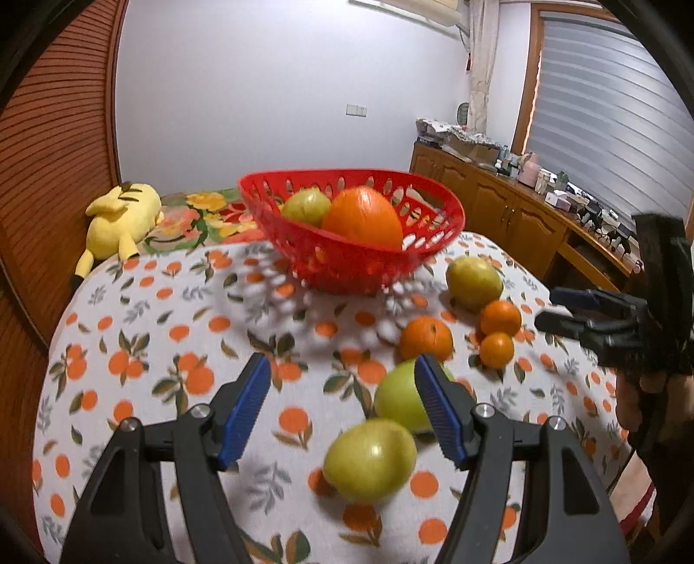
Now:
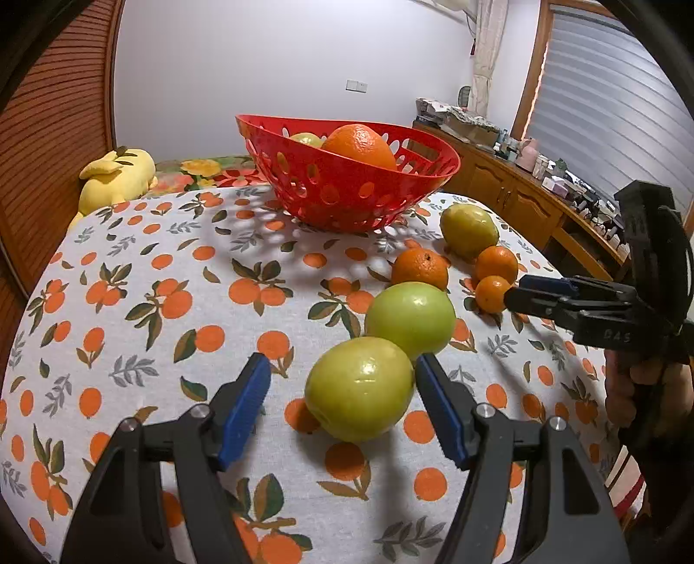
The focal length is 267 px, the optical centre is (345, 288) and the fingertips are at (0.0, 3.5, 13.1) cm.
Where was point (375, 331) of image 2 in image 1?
[383, 411]
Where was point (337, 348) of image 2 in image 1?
[350, 433]
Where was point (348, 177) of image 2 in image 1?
[355, 257]
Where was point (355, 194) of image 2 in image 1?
[363, 270]
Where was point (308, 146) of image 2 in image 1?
[313, 232]
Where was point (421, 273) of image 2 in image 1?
[427, 346]
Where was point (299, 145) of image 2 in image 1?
[304, 230]
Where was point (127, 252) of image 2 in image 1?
[143, 320]
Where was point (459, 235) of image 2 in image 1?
[464, 290]
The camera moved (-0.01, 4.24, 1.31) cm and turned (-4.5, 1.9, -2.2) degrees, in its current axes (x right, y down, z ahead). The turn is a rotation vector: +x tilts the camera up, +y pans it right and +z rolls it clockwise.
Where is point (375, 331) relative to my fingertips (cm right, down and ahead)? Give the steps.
Same point in image 1: (383, 411)
Lens distortion: too large to triangulate
Depth by eye ≈ 14.8 cm
Right of the camera = (x − centre x) × depth ÷ focal length = (375 − 345) × 14.8 ÷ 267 = 1.7 cm
Down from the camera = (y − centre y) × depth ÷ focal length = (331 − 288) × 14.8 ÷ 267 = 2.4 cm
Offset = (right, down, depth) − fingertips = (1.7, 2.4, 14.8) − (0.0, 3.5, 13.1) = (1.7, -1.1, 1.7) cm
Between the fingers? no
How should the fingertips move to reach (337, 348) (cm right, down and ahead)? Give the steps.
Same point in image 1: (350, 433)
Lens distortion: too large to triangulate
Depth by eye ≈ 12.2 cm
Right of the camera = (x − centre x) × depth ÷ focal length = (337 − 345) × 12.2 ÷ 267 = -0.4 cm
Down from the camera = (y − centre y) × depth ÷ focal length = (348 − 288) × 12.2 ÷ 267 = 2.7 cm
Offset = (right, down, depth) − fingertips = (-0.4, 2.7, 12.2) − (0.0, 3.5, 13.1) = (-0.4, -0.8, -0.9) cm
Between the fingers? yes
